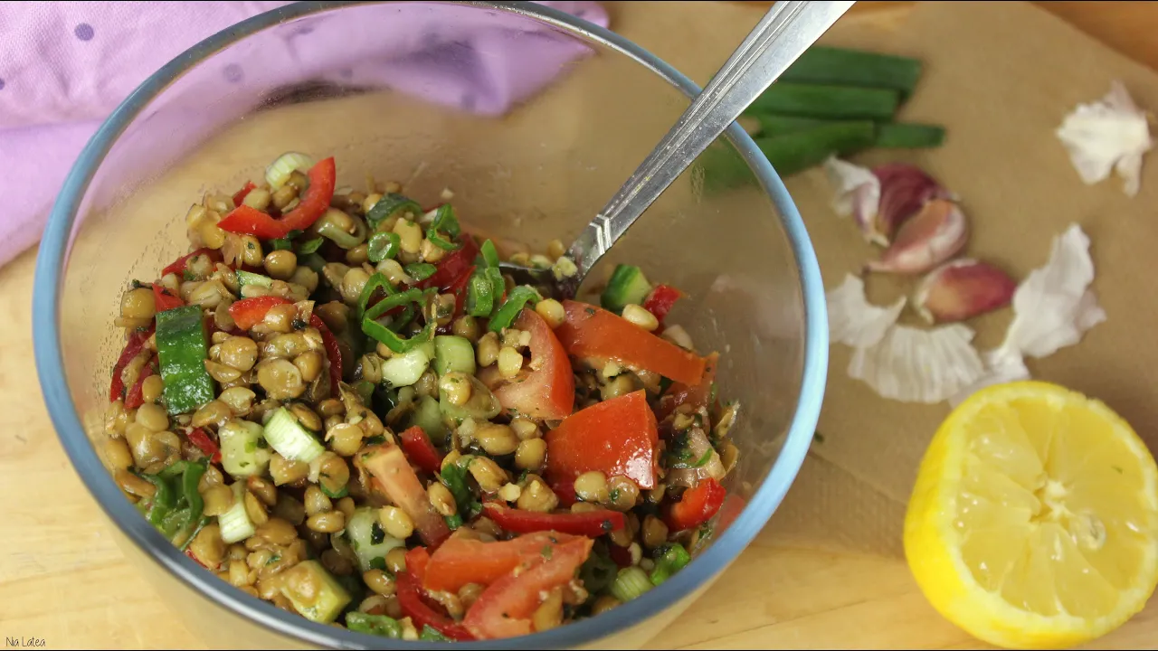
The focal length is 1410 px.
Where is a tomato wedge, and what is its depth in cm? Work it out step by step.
Pixel: (487, 559)
Edge pixels: (408, 567), (574, 536)
Size in the image = √((574 - 408)² + (567 - 536)²) = 169 px
Physical size ≈ 3.6 cm
Depth = focal length × physical size / size in the image = 1410 × 3.6 / 169 = 30.0 cm
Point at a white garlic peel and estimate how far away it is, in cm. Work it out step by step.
Pixel: (1047, 312)
Edge pixels: (959, 402), (1088, 238)
Size in the image = √((1088 - 959)² + (402 - 238)²) = 209 px
Physical size ≈ 6.2 cm
Depth = focal length × physical size / size in the image = 1410 × 6.2 / 209 = 41.8 cm
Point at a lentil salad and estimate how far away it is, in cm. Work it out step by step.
Pixel: (410, 417)
Edge pixels: (128, 343), (735, 505)
Size in the image = √((735 - 128)² + (505 - 343)²) = 628 px
Physical size ≈ 14.4 cm
Depth = focal length × physical size / size in the image = 1410 × 14.4 / 628 = 32.3 cm
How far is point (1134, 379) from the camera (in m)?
0.408
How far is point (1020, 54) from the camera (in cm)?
45.8
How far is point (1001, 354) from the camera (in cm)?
41.1
